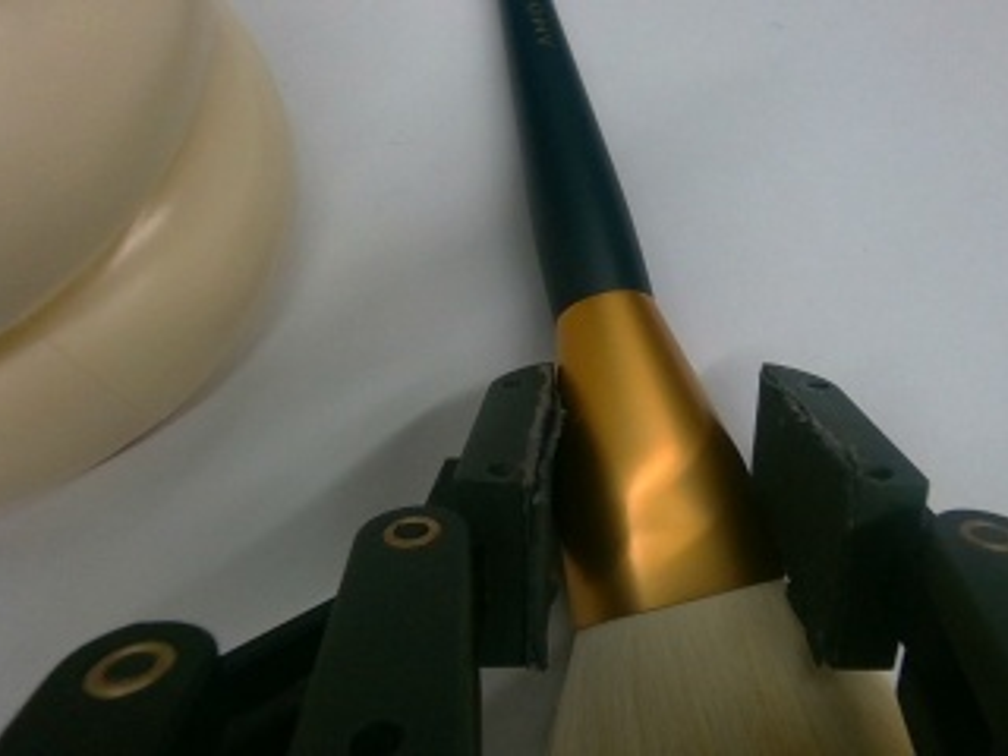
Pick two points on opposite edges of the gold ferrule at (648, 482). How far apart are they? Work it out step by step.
Real span ≈ 4.1 cm
Endpoints: (601, 294), (678, 602)
Span in pixels = √((678 - 601)² + (602 - 294)²) = 317 px
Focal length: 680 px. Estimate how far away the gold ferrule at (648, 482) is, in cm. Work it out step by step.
Distance from the camera = focal length × real span / span in pixels = 680 × 4.1 / 317 = 8.8 cm
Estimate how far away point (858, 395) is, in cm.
12.2
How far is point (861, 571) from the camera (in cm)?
6.8
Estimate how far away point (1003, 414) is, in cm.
12.3
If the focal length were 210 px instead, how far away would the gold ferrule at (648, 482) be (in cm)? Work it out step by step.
Distance from the camera = focal length × real span / span in pixels = 210 × 4.1 / 317 = 2.7 cm
